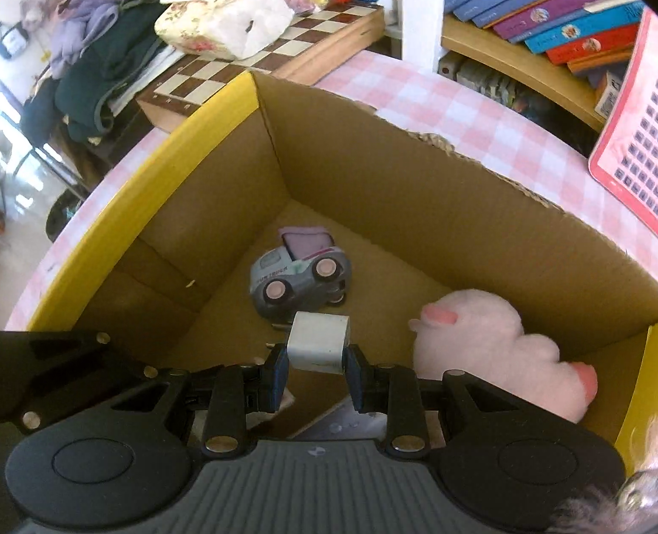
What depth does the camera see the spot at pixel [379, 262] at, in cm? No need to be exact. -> The spot at pixel [379, 262] sits about 21 centimeters away.
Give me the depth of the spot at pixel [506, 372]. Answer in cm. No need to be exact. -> 12 centimeters.
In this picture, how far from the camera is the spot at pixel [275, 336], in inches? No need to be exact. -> 8 inches or so.
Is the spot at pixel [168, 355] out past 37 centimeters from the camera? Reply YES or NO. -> NO.
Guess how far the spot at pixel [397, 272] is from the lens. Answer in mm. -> Looks like 208 millimeters.
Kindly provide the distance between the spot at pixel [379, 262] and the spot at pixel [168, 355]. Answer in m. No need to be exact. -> About 0.16 meters apart.
